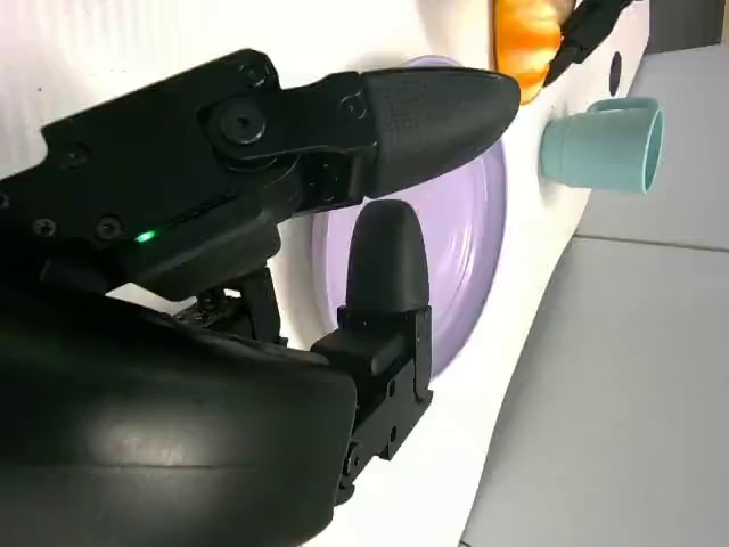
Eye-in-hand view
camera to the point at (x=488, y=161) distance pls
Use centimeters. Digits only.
32.5
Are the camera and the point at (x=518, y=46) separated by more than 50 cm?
nope
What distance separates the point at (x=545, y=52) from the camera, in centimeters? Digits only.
32.8
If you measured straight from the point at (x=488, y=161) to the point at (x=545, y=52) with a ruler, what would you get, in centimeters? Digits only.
9.3
